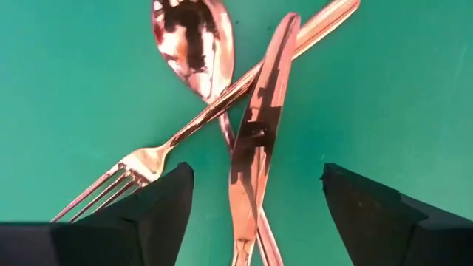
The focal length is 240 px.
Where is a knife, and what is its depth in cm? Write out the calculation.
Location: (252, 155)
Edge pixels: (234, 243), (280, 22)
Size in pixels = √((280 − 234)² + (243 − 22)²) = 226 px
Physical size ≈ 11.5 cm
Depth = focal length × physical size / size in pixels = 240 × 11.5 / 226 = 12.2 cm
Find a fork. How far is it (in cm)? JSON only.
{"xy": [140, 166], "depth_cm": 12.3}
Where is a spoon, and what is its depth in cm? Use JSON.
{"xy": [193, 29], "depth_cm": 11.3}
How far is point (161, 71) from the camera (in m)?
0.118
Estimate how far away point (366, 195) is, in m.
0.077
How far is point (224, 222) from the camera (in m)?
0.129
